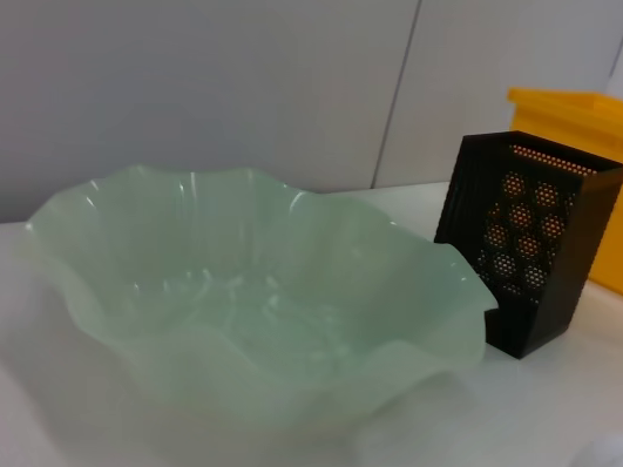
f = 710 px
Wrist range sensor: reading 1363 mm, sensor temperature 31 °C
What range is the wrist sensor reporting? The wrist range sensor is reporting 1363 mm.
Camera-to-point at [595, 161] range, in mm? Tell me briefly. It's 433 mm away.
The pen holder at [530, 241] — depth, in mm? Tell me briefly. Roughly 393 mm from the viewpoint.
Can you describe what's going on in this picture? A pale green dish and a couple of other containers sit on a white surface in front of a light grey panelled wall. A black perforated holder stands to the right, with part of a yellow object behind it. Nothing appears to be inside the dish.
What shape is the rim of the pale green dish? Wavy, like ruffled petals
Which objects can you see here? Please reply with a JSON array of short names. ["green wavy bowl", "black mesh holder", "yellow container", "white tabletop", "grey wall panels"]
